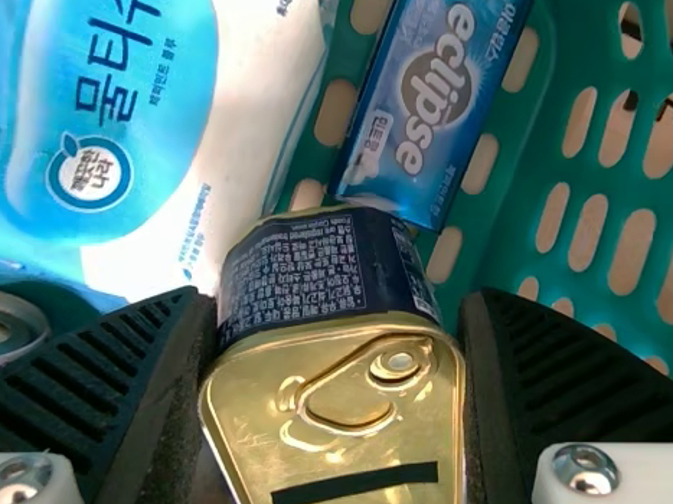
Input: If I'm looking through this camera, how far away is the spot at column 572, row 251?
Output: 0.159 m.
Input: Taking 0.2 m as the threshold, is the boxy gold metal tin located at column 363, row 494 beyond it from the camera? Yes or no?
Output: No.
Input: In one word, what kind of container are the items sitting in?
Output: Basket
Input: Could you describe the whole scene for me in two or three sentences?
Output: A gripper with black ridged fingers is holding a gold metal tin with a pull tab and a dark blue label. Behind it, a blue and white package with Korean writing and a blue eclipse package lie in a green plastic basket with oval holes. Part of a round, greyish object shows at the left edge.
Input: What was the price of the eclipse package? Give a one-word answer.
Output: Unknown
